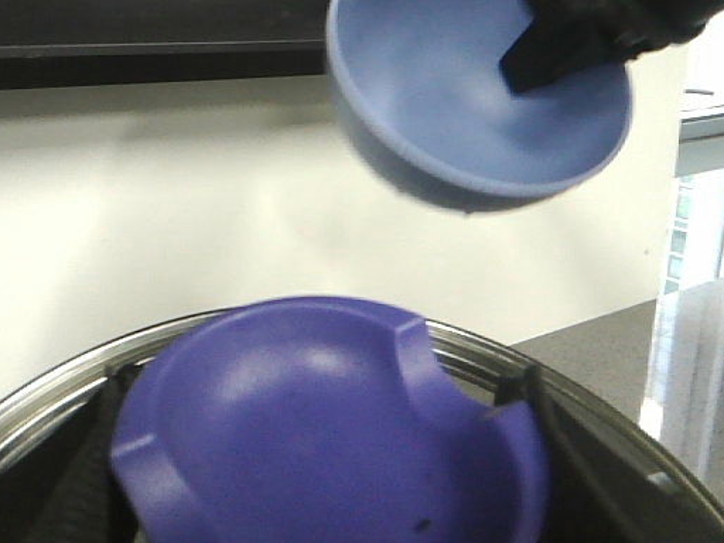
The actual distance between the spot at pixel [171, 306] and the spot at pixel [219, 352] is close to 0.425 meters.
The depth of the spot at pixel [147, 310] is 0.506 meters.
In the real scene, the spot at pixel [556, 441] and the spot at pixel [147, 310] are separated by 0.444 meters, point to point.
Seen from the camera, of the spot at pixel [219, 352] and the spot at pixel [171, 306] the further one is the spot at pixel [171, 306].
